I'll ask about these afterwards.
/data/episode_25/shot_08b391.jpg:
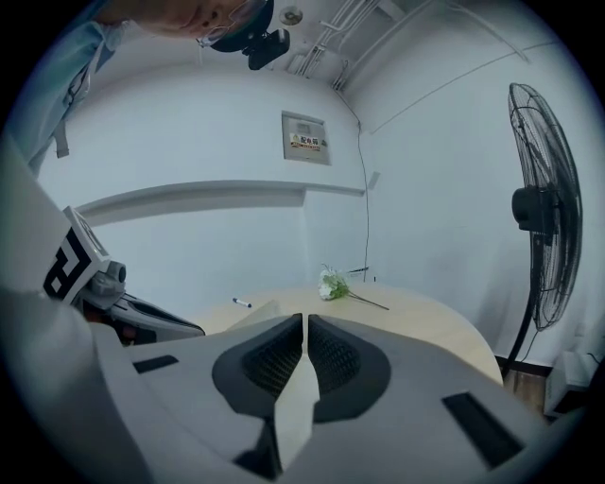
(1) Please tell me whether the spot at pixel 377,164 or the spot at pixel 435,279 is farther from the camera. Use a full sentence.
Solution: As for the spot at pixel 377,164 and the spot at pixel 435,279, the farther away is the spot at pixel 377,164.
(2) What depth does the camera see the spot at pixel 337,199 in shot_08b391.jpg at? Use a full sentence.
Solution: The spot at pixel 337,199 in shot_08b391.jpg is at a depth of 132 centimetres.
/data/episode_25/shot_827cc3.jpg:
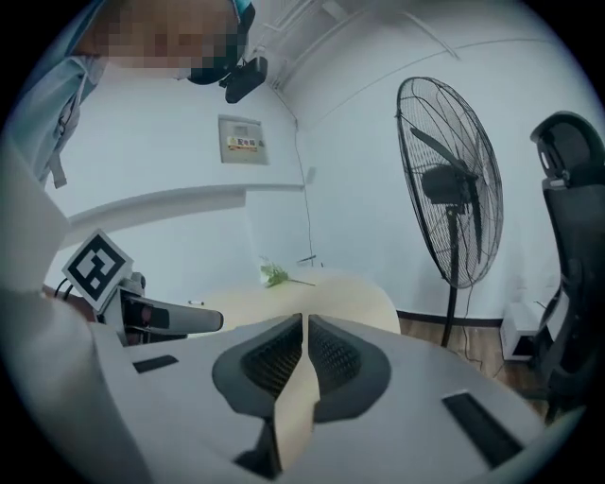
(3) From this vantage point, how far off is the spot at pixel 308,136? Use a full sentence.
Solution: The distance between the camera and the spot at pixel 308,136 comes out to 144 centimetres.
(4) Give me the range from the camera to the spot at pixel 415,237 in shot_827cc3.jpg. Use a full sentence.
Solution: The range from the camera to the spot at pixel 415,237 in shot_827cc3.jpg is 97 centimetres.
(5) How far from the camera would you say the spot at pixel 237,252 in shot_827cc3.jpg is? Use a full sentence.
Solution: The spot at pixel 237,252 in shot_827cc3.jpg appears at a camera distance of 123 centimetres.
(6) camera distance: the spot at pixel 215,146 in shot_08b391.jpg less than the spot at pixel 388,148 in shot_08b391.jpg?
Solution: yep
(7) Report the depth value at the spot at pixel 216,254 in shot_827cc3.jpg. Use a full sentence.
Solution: Relative to the camera, the spot at pixel 216,254 in shot_827cc3.jpg sits at a depth of 111 centimetres.
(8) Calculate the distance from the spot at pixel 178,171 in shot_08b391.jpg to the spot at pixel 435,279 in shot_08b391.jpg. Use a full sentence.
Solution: The actual distance between the spot at pixel 178,171 in shot_08b391.jpg and the spot at pixel 435,279 in shot_08b391.jpg is close to 210 centimetres.
